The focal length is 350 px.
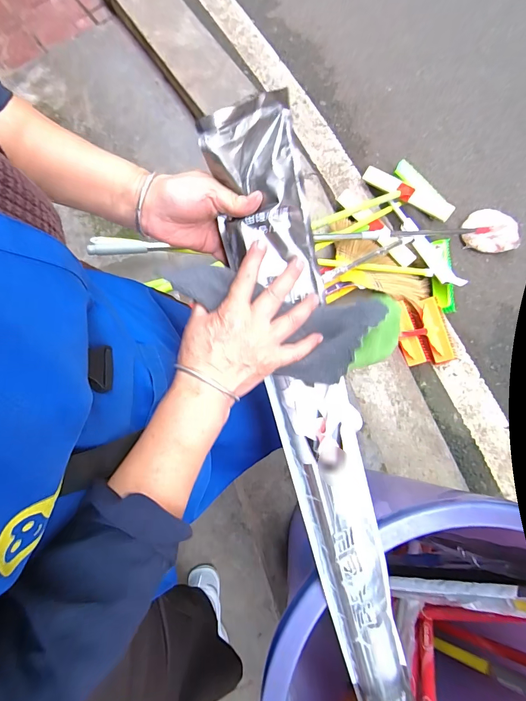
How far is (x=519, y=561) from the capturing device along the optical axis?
562 millimetres

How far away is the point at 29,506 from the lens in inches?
6.71

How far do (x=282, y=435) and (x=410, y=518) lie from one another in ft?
0.763

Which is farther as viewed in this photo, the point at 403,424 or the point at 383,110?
the point at 383,110

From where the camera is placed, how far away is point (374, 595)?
43.6 centimetres

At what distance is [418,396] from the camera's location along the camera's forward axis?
3.922 feet

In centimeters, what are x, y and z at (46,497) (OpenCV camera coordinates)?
(-11.3, 7.7, 17.8)

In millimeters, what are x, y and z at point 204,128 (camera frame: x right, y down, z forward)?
(-50, -188, 294)

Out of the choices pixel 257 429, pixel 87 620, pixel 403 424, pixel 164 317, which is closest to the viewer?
pixel 87 620

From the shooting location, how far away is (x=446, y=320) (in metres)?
1.296

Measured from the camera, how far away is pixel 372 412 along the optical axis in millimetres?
1175

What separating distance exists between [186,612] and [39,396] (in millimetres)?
600

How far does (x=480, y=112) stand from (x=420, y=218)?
52.0cm

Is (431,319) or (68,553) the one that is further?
(431,319)

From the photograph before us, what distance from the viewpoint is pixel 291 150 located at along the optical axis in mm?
329

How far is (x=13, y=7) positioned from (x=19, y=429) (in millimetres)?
2715

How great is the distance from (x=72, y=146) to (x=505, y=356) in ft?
4.917

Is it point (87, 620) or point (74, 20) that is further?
point (74, 20)

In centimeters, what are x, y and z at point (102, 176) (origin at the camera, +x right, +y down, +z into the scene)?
(-14.2, -15.3, 30.3)

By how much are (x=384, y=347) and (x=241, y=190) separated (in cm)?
21.9

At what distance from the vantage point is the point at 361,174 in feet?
4.887

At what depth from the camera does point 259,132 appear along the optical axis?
317mm

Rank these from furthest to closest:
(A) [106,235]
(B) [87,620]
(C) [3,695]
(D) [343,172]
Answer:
(D) [343,172] → (A) [106,235] → (B) [87,620] → (C) [3,695]
